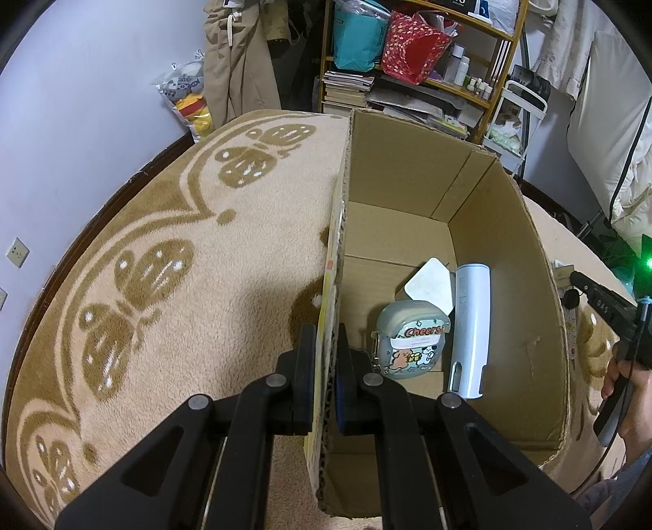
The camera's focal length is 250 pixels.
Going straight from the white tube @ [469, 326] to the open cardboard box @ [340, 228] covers 5 inches.
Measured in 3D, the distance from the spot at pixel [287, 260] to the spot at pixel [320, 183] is 5 inches.
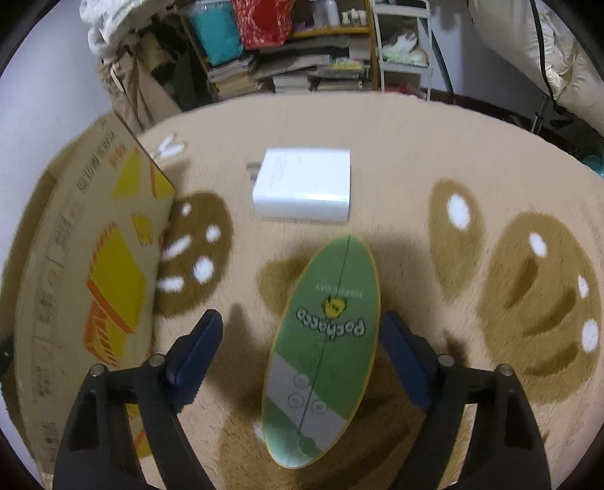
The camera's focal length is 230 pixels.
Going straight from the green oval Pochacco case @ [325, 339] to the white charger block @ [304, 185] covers 4 inches.
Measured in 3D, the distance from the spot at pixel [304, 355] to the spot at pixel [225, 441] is 3 inches.
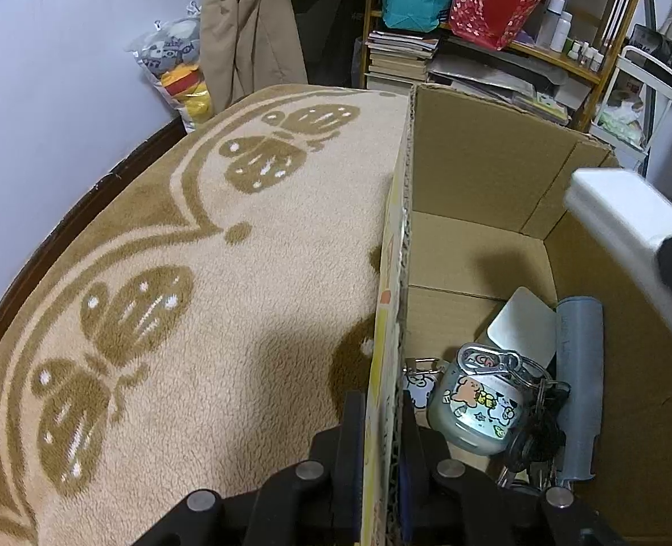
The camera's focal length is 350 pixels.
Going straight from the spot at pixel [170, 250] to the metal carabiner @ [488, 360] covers 10 inches.
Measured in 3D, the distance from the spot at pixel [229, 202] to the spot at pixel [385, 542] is 11 inches.
